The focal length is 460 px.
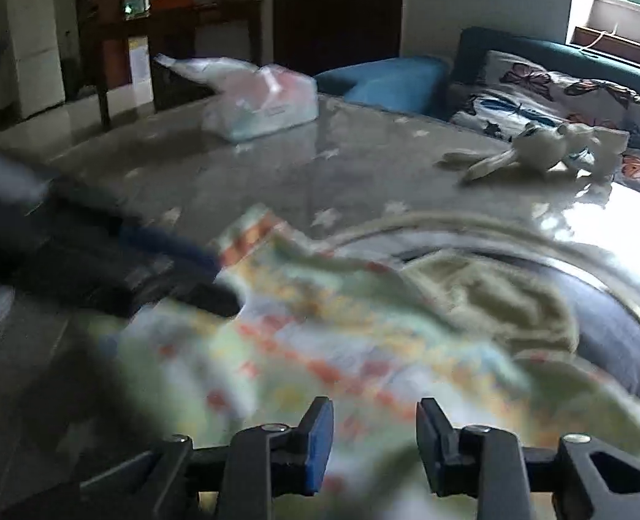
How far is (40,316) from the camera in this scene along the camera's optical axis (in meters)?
0.244

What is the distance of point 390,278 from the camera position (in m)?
0.251

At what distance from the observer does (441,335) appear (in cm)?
21.9

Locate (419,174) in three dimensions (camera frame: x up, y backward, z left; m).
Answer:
(0.082, -0.423, -0.093)

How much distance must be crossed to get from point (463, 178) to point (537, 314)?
215mm

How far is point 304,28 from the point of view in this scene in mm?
2517

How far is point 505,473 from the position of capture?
0.229ft

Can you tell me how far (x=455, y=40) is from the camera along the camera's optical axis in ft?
5.810

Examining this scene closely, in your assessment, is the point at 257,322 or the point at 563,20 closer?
the point at 257,322

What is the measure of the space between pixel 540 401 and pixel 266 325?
5.37 inches

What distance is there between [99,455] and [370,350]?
134 millimetres

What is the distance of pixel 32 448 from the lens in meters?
0.169

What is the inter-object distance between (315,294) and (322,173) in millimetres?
194

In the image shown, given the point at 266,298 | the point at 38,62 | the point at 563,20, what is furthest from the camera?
the point at 38,62

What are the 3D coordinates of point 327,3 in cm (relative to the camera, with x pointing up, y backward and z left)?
(147.5, -232.8, -0.2)

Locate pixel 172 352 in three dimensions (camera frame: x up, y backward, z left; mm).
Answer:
(-41, -198, 68)

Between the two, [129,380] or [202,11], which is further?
[202,11]

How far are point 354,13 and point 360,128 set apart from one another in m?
2.085

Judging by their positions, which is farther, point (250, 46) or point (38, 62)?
point (38, 62)

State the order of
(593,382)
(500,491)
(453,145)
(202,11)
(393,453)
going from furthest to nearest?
(202,11) → (453,145) → (593,382) → (393,453) → (500,491)

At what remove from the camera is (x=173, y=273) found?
171mm

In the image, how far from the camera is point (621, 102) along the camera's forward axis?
1.262 meters

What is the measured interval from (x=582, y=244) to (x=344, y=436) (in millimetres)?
276
